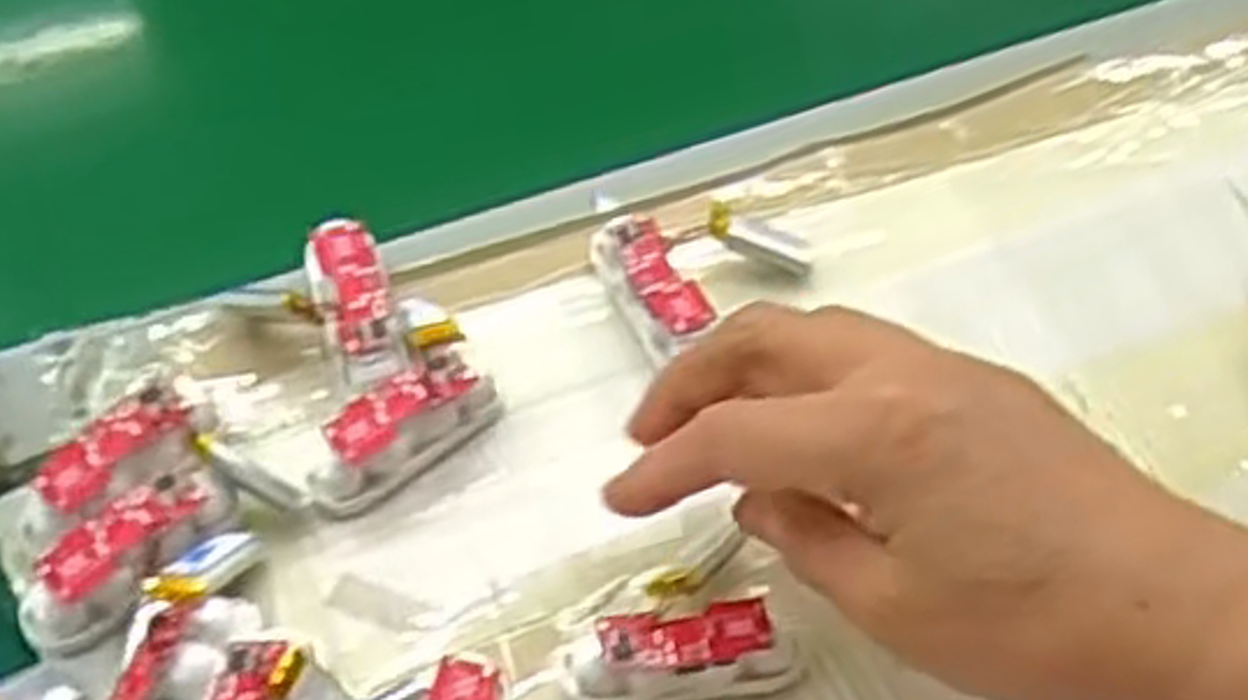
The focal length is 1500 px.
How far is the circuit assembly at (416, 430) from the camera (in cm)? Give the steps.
Endpoints: (309, 504), (490, 378)
Real size: about 6.2 cm
Size in the image = sqrt((490 - 309)^2 + (504 - 378)^2) = 221 px
Distance from the camera = focal length * real size / size in the image = 1500 * 6.2 / 221 = 42.1 cm
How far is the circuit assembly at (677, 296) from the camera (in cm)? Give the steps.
Endpoints: (635, 342), (803, 242)
Real size: about 6.0 cm
Size in the image = sqrt((803 - 635)^2 + (342 - 242)^2) = 196 px
Distance from the camera = focal length * real size / size in the image = 1500 * 6.0 / 196 = 45.9 cm
